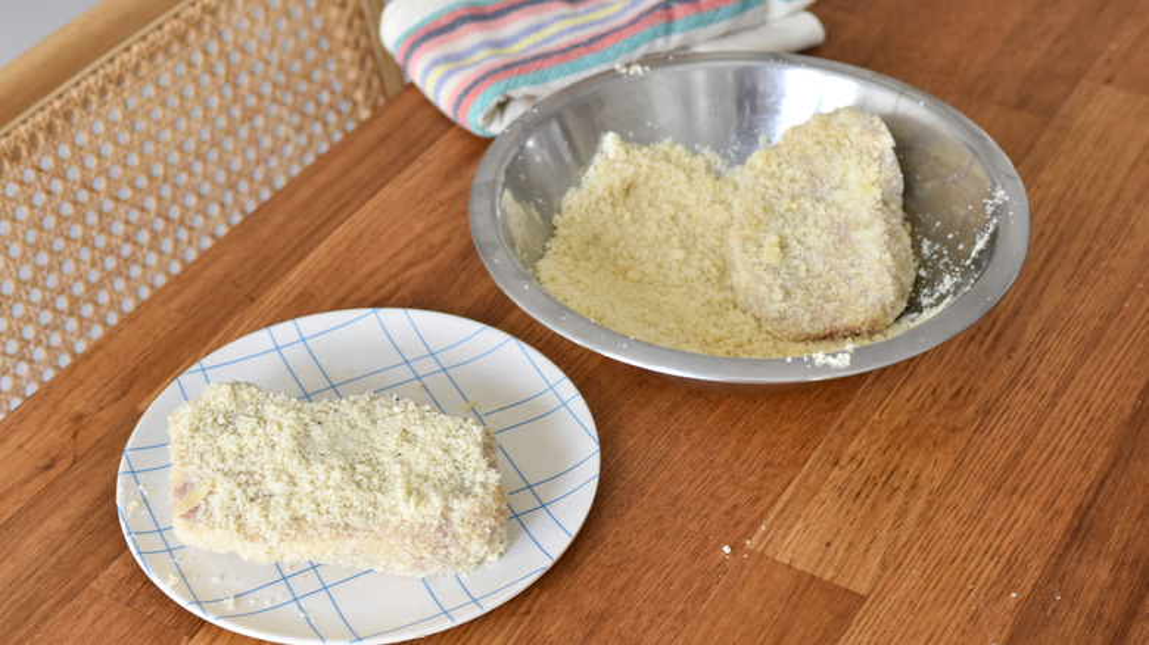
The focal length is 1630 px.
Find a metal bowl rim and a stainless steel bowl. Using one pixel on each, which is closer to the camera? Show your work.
Metal bowl rim: pixel (747, 367), depth ≈ 63.0 cm
Stainless steel bowl: pixel (735, 125), depth ≈ 78.9 cm
Depths: 63.0 < 78.9
Closer: metal bowl rim
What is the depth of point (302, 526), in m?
0.601
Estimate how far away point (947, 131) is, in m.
0.742
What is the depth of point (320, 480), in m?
0.610
